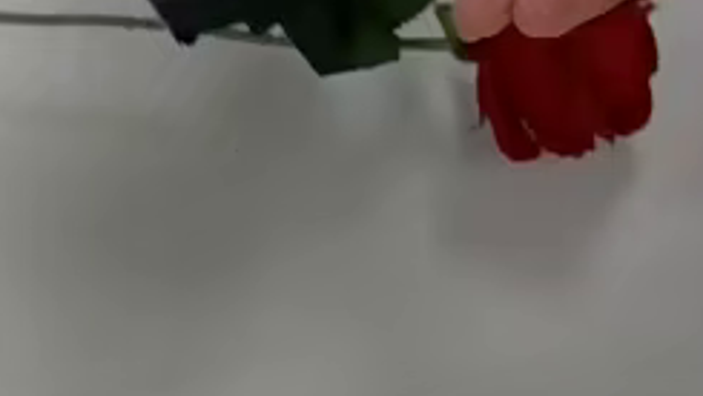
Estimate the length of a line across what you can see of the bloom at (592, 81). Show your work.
True span ≈ 6.8 cm
Edge pixels: (480, 107), (656, 67)
Span in the image = √((656 − 480)² + (107 − 67)²) = 180 px
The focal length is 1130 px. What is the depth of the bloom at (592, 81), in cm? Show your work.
Distance = focal length × true span ÷ span in the image = 1130 × 6.8 ÷ 180 = 42.7 cm
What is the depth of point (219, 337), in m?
0.447
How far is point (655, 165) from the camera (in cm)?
44.8
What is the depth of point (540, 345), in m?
0.418
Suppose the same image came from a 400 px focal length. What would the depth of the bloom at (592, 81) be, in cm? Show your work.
Distance = focal length × true span ÷ span in the image = 400 × 6.8 ÷ 180 = 15.1 cm
